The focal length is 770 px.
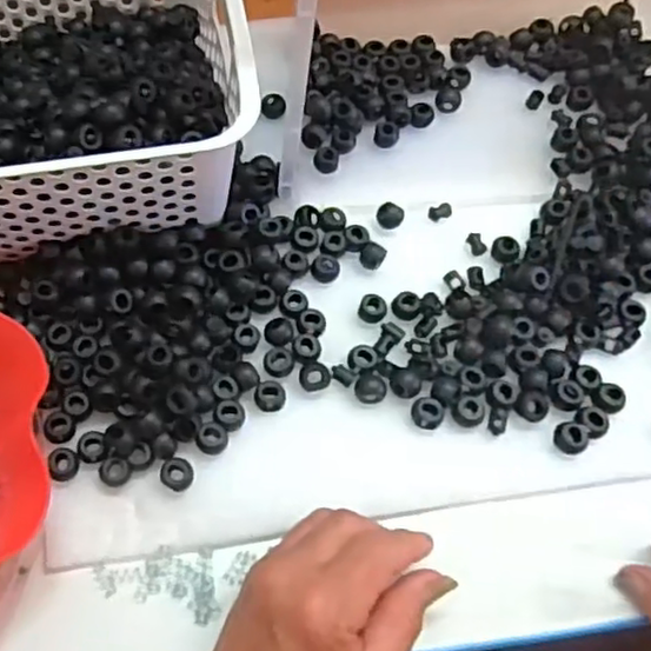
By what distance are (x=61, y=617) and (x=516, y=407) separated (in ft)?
0.887

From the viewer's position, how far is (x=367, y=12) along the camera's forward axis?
1.819ft

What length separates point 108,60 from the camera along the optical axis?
43.5 cm

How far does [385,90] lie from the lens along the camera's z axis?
21.54 inches

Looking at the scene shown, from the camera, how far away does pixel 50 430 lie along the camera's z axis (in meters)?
0.412

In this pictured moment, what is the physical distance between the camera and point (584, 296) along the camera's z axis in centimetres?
48.1

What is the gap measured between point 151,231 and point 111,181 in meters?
0.059

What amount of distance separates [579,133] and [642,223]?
3.16 inches

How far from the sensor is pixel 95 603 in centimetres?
39.5

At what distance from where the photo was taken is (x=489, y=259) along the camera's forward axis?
51.0 cm

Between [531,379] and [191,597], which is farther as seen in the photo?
[531,379]

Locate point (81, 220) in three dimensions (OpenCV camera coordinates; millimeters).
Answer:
(-140, -60, 426)

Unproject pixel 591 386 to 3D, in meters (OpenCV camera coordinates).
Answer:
(0.148, 0.033, 0.472)

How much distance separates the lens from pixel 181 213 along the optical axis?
0.447 metres

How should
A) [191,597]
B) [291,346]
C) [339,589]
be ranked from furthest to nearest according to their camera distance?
[291,346]
[191,597]
[339,589]

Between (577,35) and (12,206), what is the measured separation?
16.83 inches

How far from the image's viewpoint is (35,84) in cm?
44.2

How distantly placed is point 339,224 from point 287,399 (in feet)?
0.403

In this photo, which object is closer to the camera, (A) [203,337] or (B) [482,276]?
(A) [203,337]

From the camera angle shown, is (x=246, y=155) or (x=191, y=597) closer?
(x=191, y=597)

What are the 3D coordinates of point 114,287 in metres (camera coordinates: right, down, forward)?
(-0.124, -0.022, 0.439)

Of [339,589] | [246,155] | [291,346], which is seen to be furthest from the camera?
[246,155]

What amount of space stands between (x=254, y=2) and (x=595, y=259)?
0.934 feet
